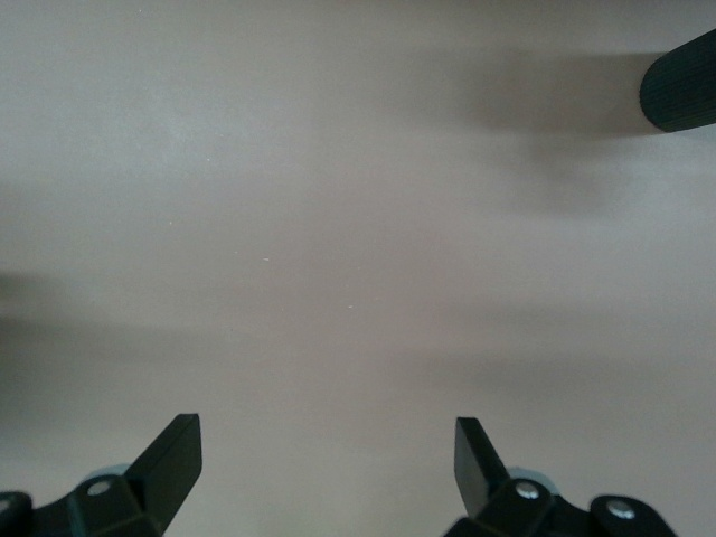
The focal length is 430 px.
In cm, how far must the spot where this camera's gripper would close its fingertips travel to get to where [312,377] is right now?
44.5

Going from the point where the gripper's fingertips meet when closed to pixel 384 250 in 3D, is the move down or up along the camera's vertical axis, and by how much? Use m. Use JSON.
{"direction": "up", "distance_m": 0.086}

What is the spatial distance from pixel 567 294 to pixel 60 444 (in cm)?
73.9

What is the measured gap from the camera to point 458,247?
0.566 m

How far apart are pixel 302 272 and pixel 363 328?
0.362 ft

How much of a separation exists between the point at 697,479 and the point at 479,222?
49.7 centimetres

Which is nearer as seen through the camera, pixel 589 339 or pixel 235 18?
pixel 235 18

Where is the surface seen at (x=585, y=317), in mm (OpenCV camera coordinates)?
(304, 63, 582)

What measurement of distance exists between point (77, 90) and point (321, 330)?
1.415 feet

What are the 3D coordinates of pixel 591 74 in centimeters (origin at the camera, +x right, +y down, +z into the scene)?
(28.5, -24.2, 53.0)

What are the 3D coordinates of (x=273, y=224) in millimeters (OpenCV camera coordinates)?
(-113, -59, 561)

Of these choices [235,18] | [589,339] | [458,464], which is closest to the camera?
[458,464]

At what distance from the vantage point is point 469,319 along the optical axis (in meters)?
0.582

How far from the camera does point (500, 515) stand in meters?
0.096

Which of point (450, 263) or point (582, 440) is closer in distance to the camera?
point (450, 263)

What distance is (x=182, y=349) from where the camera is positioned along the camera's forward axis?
1.935 ft

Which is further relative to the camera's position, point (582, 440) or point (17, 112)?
point (582, 440)

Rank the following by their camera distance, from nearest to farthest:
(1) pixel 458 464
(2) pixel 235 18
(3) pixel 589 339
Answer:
(1) pixel 458 464 < (2) pixel 235 18 < (3) pixel 589 339

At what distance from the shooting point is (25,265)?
0.570m

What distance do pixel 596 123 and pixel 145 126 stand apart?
567 millimetres

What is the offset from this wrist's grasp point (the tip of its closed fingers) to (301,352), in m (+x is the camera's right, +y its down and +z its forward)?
(-0.070, 0.053, 0.426)

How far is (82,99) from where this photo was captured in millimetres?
535

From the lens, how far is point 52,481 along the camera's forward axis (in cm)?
62.3

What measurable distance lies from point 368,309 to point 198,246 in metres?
0.238

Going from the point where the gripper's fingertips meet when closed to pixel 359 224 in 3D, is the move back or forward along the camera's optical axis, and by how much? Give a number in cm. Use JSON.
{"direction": "forward", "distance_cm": 39.7}

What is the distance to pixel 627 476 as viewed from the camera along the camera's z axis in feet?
2.035

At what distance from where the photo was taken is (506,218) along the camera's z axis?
56.0 cm
